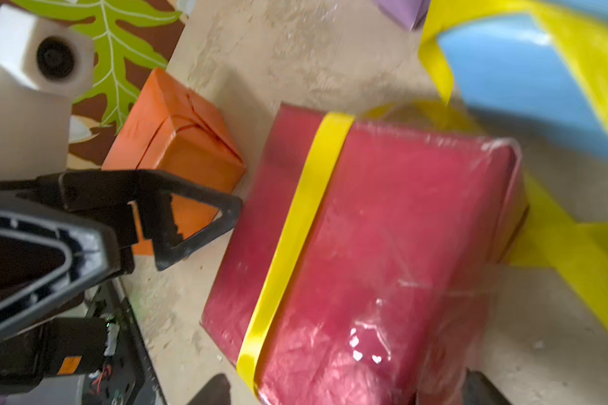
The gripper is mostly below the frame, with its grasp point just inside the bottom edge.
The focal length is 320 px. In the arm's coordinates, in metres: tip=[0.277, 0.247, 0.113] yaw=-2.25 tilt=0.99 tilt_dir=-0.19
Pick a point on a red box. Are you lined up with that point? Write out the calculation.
Red box: pixel (373, 343)
Spot straight below the gripper: (383, 384)
Offset right in the picture ≈ -0.003 m
Offset up in the picture ≈ 0.012 m
Picture right, in the arm's axes = (cos(yaw), sin(yaw)) = (cos(-2.25), sin(-2.25)) = (-0.628, -0.778)
Picture up, in the arm's axes = (-sin(yaw), cos(yaw)) = (0.778, -0.628)
Move = offset right × picture right + offset up × picture up = -0.003 × (-0.628, -0.778) + 0.012 × (0.778, -0.628) = (0.011, -0.005) m
Target = tip + move = (0.277, 0.247) + (0.011, -0.005) = (0.288, 0.242) m
Length of the move = √(0.011² + (-0.005)²) = 0.012 m
Lined up (within 0.02 m)? 0.012 < 0.02, so yes
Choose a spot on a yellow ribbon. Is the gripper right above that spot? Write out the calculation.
Yellow ribbon: pixel (335, 123)
Spot straight below the gripper: (383, 384)
Offset right in the picture ≈ -0.019 m
Offset up in the picture ≈ 0.105 m
Picture right, in the arm's axes = (cos(yaw), sin(yaw)) = (cos(-2.25), sin(-2.25)) = (-0.628, -0.778)
Picture up, in the arm's axes = (-sin(yaw), cos(yaw)) = (0.778, -0.628)
Move = offset right × picture right + offset up × picture up = -0.019 × (-0.628, -0.778) + 0.105 × (0.778, -0.628) = (0.094, -0.051) m
Target = tip + move = (0.277, 0.247) + (0.094, -0.051) = (0.371, 0.196) m
Length of the move = √(0.094² + (-0.051)²) = 0.107 m
Lined up (within 0.02 m)? 0.107 ≥ 0.02, so no
